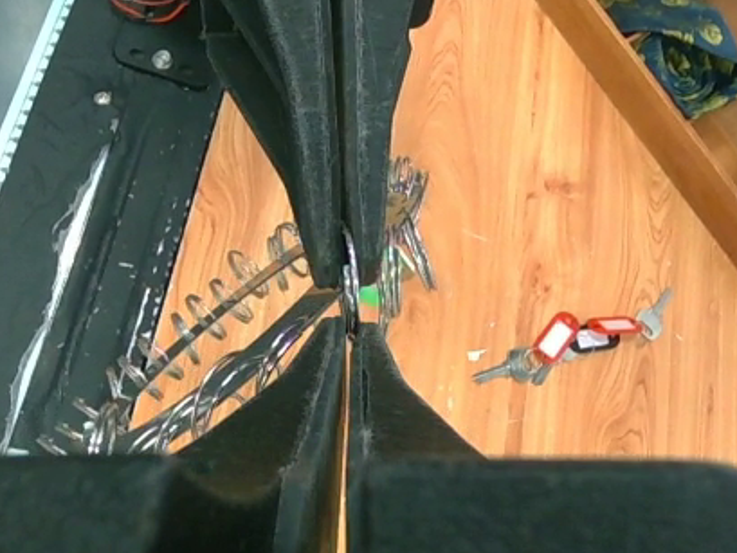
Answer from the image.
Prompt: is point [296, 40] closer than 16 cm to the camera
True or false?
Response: True

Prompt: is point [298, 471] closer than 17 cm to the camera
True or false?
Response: True

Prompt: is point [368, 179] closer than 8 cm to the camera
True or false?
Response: False

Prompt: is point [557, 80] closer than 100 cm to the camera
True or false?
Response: True

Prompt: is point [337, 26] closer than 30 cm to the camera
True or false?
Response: True

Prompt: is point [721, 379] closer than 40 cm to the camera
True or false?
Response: False

